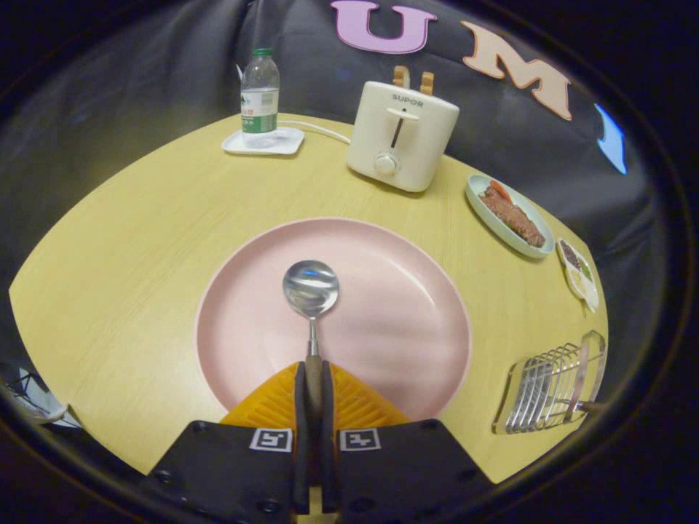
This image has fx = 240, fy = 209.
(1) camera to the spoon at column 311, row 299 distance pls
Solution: around 184 mm
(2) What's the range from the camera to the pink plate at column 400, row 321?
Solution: around 197 mm
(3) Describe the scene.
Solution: A gripper holds a spoon over a large pink plate on a light wood-colored table. Around it are a white toaster with bread in it, a bottle on a white tray, a dish of what looks like meat, a small white dish and a metal wire rack. Dark fabric with colorful letters hangs behind the table.
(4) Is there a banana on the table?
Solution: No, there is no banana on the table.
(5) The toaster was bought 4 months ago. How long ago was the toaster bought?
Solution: 4 months ago
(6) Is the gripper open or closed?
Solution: The gripper is closed around the handle of a spoon.
